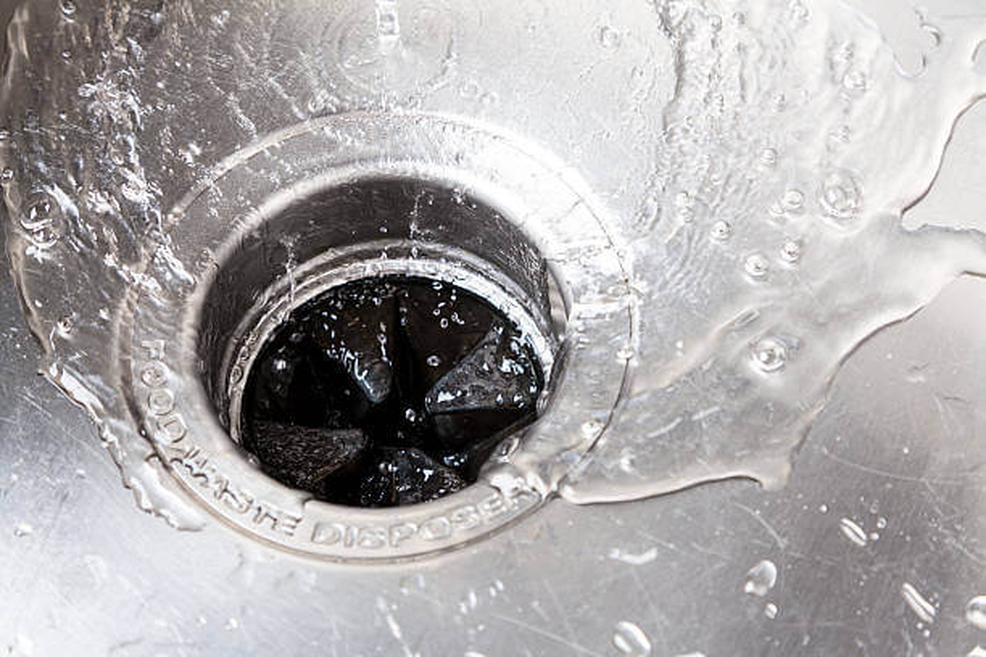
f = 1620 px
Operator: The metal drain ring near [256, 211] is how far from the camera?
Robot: 14.1 inches
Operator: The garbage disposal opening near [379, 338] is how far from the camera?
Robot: 15.0 inches
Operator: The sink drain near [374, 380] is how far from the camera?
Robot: 14.9 inches
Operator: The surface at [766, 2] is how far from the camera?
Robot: 15.0 inches
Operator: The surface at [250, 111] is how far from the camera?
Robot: 14.5 inches
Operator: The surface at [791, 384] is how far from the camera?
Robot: 13.6 inches
